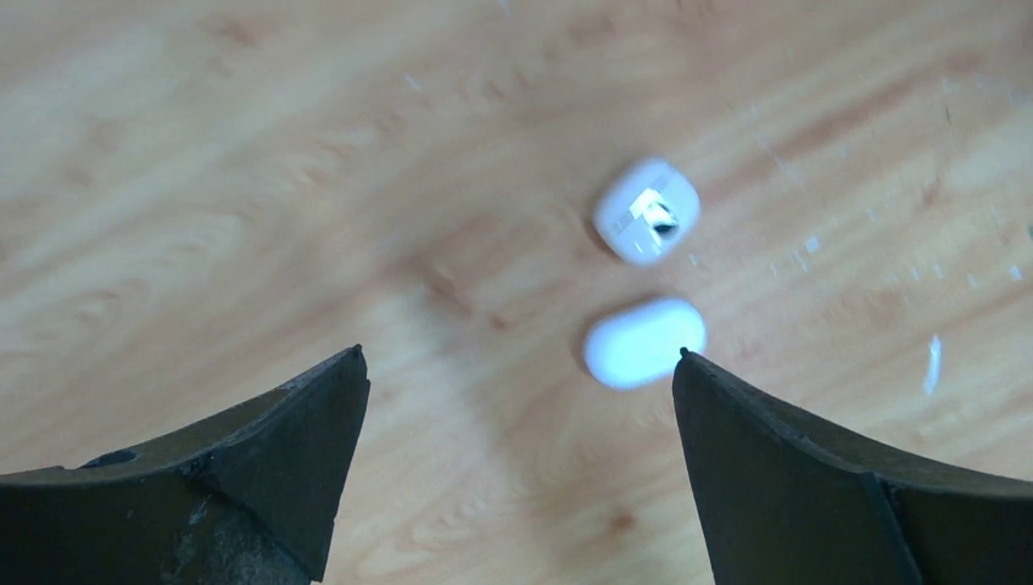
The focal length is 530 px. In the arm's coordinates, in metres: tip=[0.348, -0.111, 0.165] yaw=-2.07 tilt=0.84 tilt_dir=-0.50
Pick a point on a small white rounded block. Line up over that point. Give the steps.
Small white rounded block: pixel (636, 340)
Spot straight below the gripper: (519, 315)
Error right in the image ≈ 0.064 m
Error up in the image ≈ -0.012 m
Image right, in the arm's axes = (cos(yaw), sin(yaw)) = (cos(-2.07), sin(-2.07)) = (-0.479, -0.878)
Image up, in the arm's axes = (-sin(yaw), cos(yaw)) = (0.878, -0.479)
Move = error right · image right + error up · image up = 0.064 · (-0.479, -0.878) + (-0.012) · (0.878, -0.479) = (-0.041, -0.050) m
Target = tip + move = (0.348, -0.111) + (-0.041, -0.050) = (0.307, -0.161) m
Length of the move = √((-0.041)² + (-0.050)²) = 0.065 m
Lined up to begin with (within 0.02 m)? 0.065 ≥ 0.02, so no
